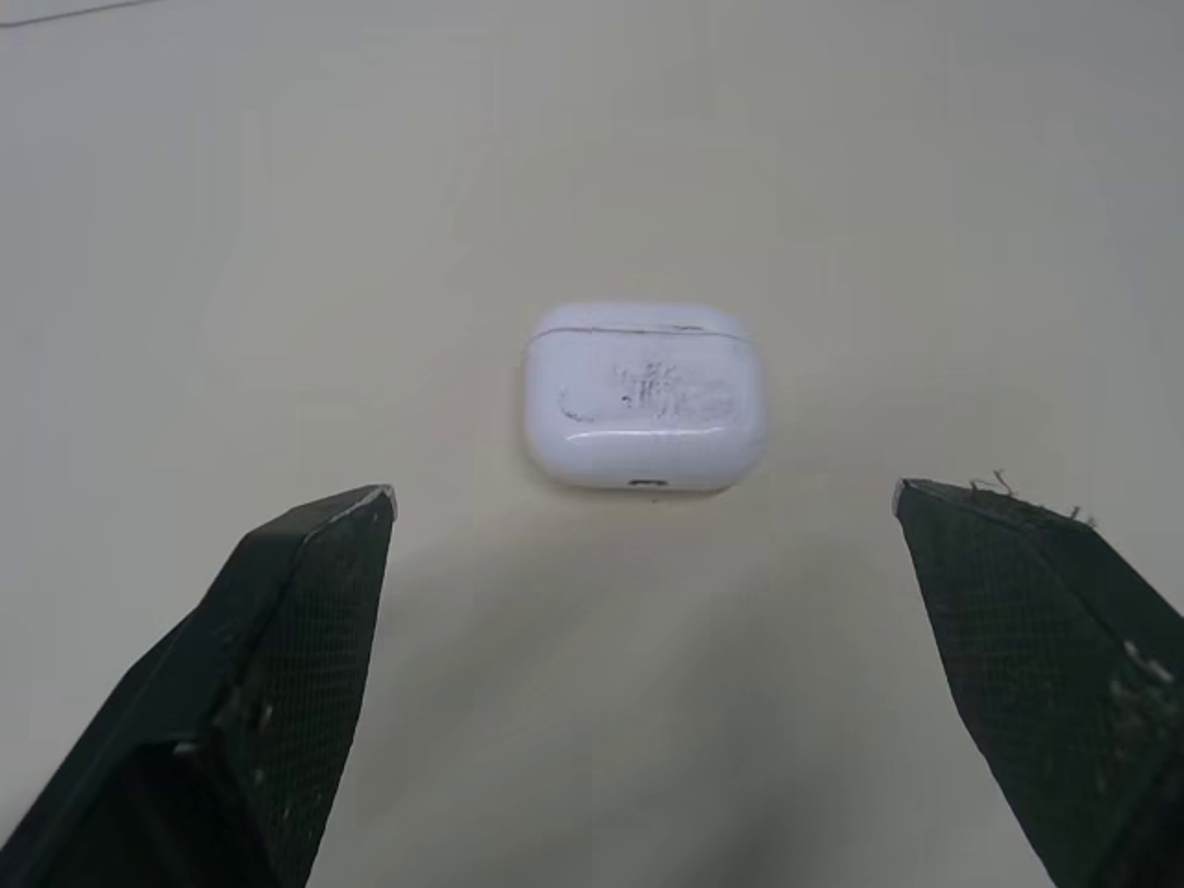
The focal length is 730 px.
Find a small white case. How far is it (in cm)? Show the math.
Pixel: (642, 393)
Endpoints: (528, 392), (764, 400)
Size in the image = √((764 - 528)² + (400 - 392)²) = 236 px
True size ≈ 4.8 cm
Distance = focal length · true size / size in the image = 730 · 4.8 / 236 = 14.8 cm
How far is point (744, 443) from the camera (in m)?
0.143
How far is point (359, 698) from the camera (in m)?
0.084
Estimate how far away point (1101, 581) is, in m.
0.067
